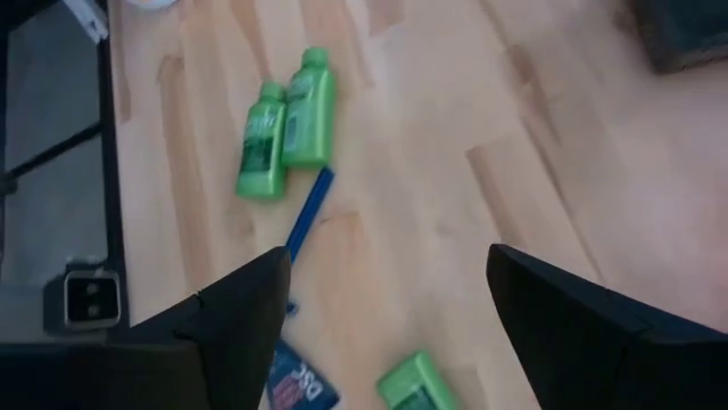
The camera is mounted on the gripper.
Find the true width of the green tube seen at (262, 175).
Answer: 3.2 centimetres
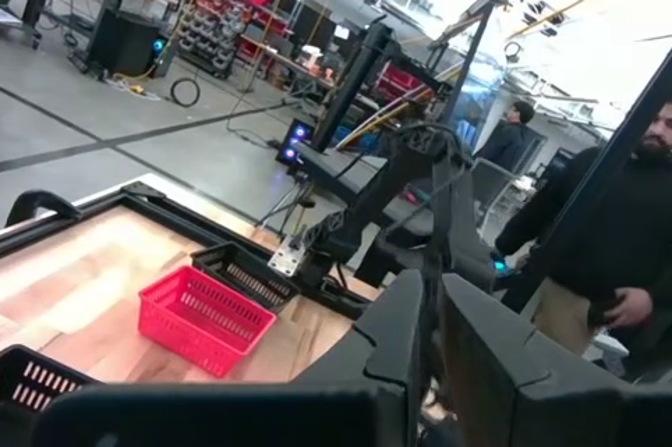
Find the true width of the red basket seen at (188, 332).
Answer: 14.2 centimetres
